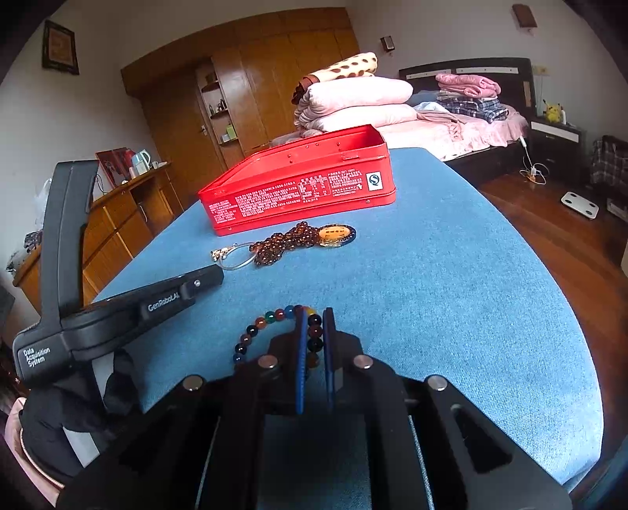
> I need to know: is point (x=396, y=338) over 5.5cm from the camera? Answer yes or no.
yes
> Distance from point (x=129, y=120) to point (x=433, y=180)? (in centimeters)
370cm
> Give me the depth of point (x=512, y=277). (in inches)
5in
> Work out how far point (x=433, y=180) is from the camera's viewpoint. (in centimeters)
29cm
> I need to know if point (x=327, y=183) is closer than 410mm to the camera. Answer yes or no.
yes
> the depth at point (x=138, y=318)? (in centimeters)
9cm
